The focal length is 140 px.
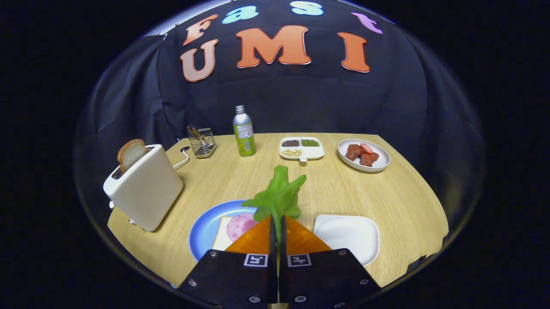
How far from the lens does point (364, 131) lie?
2.319 feet

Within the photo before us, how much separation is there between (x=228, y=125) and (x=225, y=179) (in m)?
0.542

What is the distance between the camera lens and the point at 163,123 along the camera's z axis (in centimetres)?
75.9

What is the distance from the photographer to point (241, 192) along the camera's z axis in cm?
35.8

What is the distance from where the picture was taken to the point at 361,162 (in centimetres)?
42.2

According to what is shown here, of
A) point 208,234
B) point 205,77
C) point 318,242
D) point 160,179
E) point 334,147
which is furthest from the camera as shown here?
point 205,77

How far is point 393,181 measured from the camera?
0.338m

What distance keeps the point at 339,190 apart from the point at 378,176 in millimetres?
171

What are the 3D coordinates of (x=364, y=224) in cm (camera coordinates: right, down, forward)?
(18.1, 15.6, 22.7)

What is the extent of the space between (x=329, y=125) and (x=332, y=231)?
2.112ft

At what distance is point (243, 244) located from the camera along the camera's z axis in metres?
0.083

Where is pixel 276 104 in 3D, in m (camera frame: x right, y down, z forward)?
(-0.008, -0.335, 0.690)

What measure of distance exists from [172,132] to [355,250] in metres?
1.291

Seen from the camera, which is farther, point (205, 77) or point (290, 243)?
point (205, 77)

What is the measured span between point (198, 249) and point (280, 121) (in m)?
0.735

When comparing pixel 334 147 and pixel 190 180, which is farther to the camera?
pixel 334 147

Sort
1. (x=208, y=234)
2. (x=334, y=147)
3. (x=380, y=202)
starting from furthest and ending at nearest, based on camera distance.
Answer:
(x=334, y=147)
(x=380, y=202)
(x=208, y=234)

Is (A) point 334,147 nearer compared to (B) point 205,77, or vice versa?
(A) point 334,147

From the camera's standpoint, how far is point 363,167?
383mm

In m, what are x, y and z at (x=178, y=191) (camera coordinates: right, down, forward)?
(-0.292, 0.105, 0.327)

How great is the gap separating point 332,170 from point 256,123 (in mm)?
538

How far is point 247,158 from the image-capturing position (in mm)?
519

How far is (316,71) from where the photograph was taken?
53.9cm
